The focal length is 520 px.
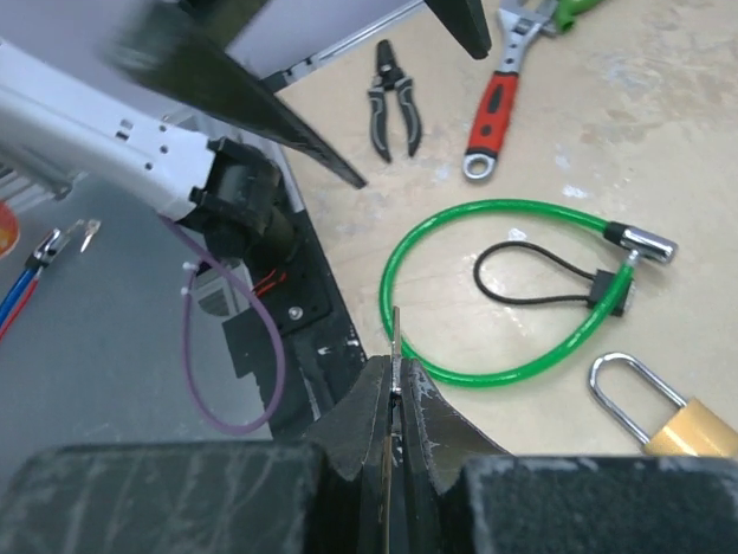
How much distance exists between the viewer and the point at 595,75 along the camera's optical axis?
20.54 inches

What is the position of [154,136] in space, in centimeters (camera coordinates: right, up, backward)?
(-16.4, 10.8, -40.7)

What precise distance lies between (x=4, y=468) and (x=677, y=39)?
2.769ft

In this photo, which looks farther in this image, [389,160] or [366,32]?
[366,32]

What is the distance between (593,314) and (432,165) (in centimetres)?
23.5

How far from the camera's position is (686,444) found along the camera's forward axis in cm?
36.0

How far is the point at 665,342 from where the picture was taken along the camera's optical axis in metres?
0.406

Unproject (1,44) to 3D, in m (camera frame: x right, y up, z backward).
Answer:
(-0.242, 0.154, -0.355)

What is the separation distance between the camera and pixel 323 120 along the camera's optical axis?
62.4 cm

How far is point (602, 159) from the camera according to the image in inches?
19.08

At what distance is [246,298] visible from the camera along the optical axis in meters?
0.543

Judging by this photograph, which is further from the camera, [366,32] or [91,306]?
[366,32]

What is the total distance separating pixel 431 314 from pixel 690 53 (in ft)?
1.220

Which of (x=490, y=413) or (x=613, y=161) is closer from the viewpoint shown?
(x=490, y=413)

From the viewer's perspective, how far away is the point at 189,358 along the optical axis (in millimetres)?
549

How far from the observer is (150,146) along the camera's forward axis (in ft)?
1.325

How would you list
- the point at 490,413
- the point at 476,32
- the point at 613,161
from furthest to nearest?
the point at 613,161
the point at 490,413
the point at 476,32

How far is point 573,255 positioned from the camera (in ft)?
1.508

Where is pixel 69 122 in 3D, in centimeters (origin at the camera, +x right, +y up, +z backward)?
(-21.1, 10.9, -37.6)

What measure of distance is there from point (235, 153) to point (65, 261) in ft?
1.168

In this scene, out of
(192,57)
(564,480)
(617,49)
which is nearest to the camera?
(564,480)

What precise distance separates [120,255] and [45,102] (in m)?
0.296

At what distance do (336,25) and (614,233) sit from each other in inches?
18.42
